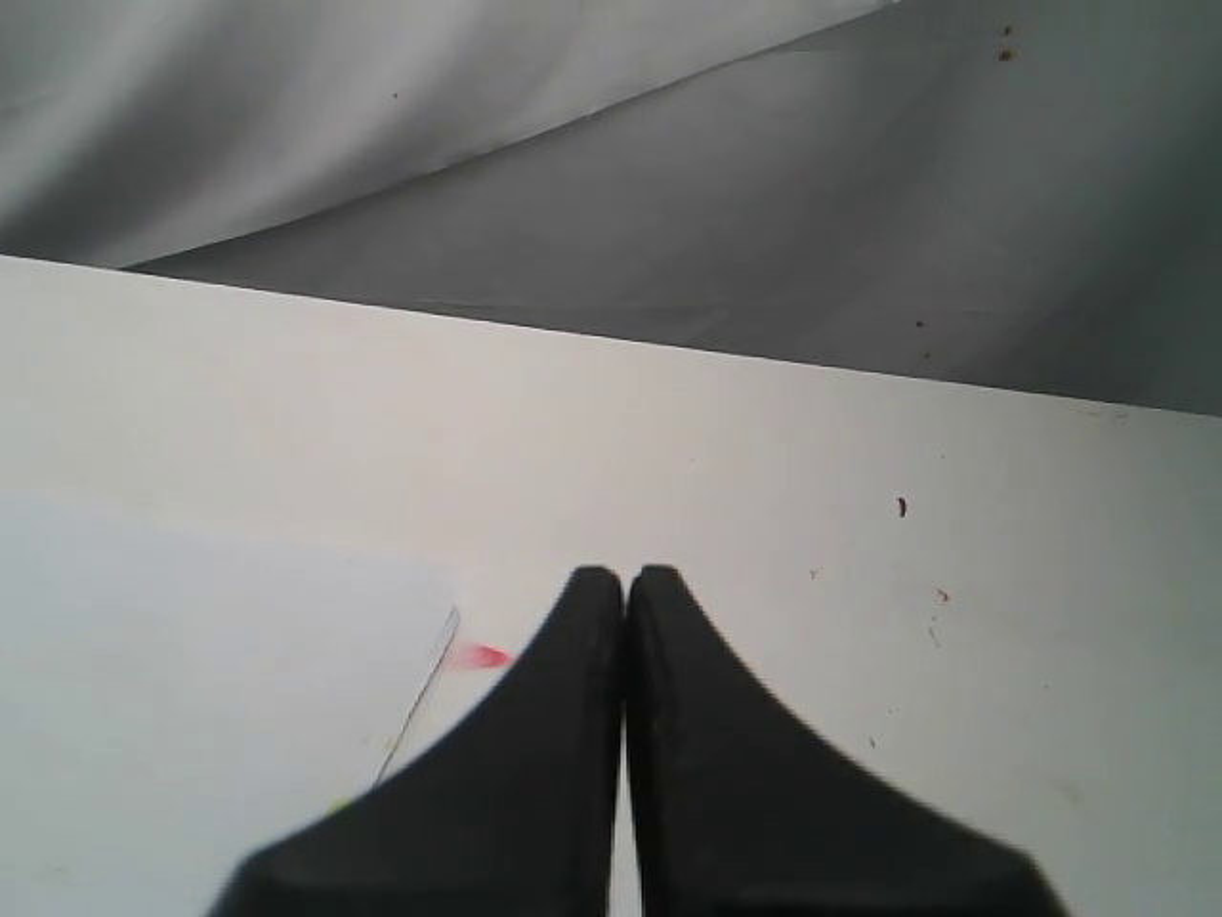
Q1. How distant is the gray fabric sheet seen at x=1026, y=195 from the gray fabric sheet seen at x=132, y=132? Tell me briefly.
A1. Close to 32.2 inches.

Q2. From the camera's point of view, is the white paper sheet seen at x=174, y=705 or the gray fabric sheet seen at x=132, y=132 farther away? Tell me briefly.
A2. The gray fabric sheet is the farther one.

